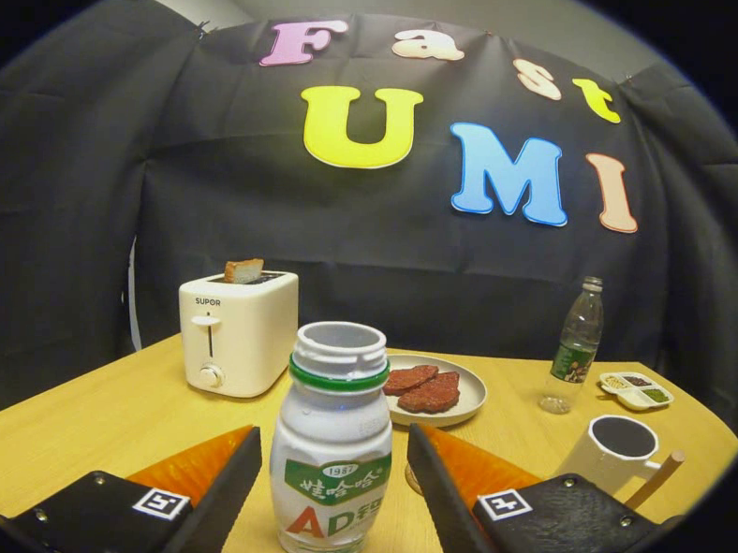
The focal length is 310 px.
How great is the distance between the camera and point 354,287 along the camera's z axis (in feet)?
2.35

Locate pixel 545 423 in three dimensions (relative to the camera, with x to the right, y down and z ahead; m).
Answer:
(0.258, 0.225, 0.334)

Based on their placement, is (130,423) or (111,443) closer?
(111,443)

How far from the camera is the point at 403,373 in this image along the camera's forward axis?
0.45 meters

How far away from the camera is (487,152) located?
717mm

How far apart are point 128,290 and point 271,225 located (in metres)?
0.49

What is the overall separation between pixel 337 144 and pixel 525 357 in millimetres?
794

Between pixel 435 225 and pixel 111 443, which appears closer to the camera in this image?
pixel 111 443

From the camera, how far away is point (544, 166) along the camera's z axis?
719 millimetres

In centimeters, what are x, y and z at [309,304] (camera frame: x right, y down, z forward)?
(-14.1, 7.5, 71.6)

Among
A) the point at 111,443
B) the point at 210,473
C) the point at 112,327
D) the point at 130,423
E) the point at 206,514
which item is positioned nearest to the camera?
the point at 206,514

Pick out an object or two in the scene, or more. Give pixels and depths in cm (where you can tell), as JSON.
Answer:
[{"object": "white cup", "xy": [614, 453]}, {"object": "clear water bottle", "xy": [576, 344]}, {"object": "small white juice bottle", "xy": [332, 443], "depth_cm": 10.2}, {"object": "cream toaster", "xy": [238, 333], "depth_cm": 33.7}, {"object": "pale plate", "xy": [470, 400], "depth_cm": 38.0}, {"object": "wooden bench", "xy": [110, 420], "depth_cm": 24.0}]

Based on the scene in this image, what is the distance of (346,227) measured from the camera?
712 mm

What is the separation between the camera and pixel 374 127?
0.71 m

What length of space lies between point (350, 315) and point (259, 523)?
1.899 feet

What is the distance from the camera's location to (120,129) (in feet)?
1.75

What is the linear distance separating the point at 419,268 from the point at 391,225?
13.0cm

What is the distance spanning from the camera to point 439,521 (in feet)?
0.24
